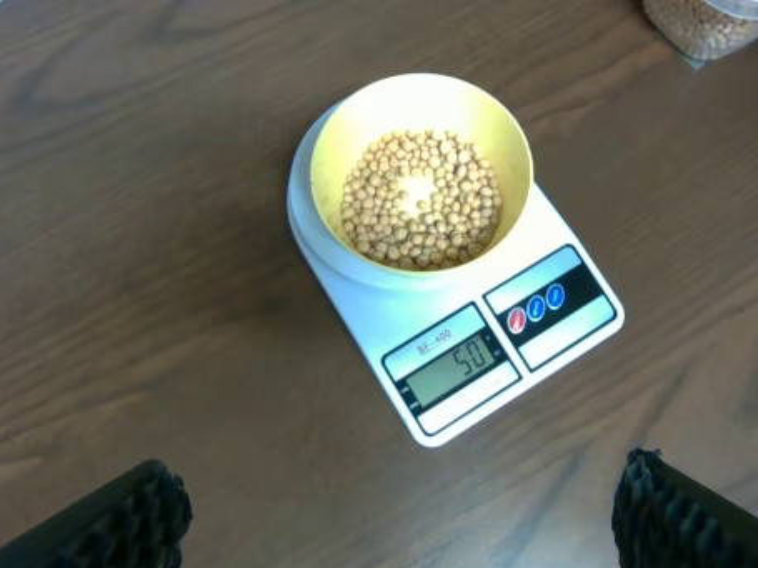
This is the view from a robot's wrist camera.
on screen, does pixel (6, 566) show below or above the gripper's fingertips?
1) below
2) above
1)
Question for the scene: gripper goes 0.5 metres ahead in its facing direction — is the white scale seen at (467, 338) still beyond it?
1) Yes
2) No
2)
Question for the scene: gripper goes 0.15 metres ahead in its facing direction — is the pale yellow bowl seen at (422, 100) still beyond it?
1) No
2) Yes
2)
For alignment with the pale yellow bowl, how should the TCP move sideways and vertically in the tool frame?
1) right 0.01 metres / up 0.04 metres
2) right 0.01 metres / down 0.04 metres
1)
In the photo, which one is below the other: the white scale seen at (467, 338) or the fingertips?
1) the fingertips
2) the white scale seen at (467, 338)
1)
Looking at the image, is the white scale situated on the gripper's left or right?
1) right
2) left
1)
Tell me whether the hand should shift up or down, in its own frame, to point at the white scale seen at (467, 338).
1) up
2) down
2)
